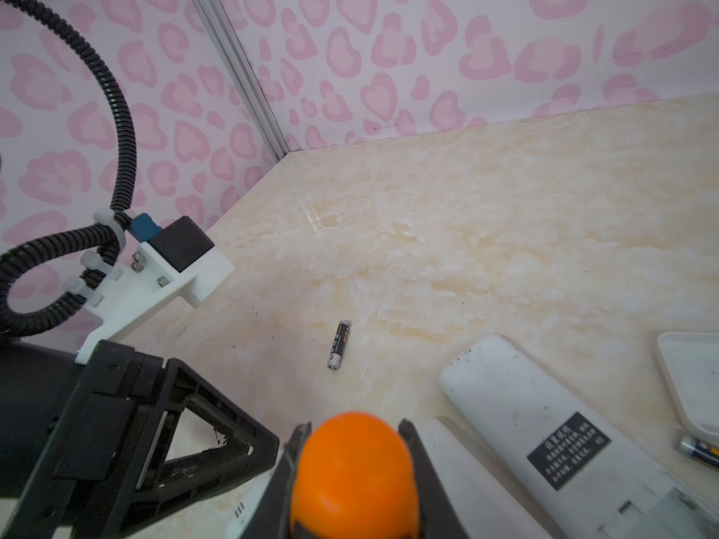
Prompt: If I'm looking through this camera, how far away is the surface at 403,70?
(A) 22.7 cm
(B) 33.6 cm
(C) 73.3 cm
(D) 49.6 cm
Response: (D) 49.6 cm

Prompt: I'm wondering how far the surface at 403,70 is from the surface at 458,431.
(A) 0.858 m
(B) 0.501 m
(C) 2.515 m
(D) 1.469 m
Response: (B) 0.501 m

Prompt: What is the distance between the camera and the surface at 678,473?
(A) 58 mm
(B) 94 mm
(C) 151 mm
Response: (C) 151 mm

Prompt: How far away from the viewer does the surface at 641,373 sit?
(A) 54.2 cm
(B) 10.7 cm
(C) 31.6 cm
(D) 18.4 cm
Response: (D) 18.4 cm

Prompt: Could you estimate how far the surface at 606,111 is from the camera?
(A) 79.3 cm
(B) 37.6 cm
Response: (B) 37.6 cm

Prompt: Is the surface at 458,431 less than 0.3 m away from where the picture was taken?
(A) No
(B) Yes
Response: (B) Yes

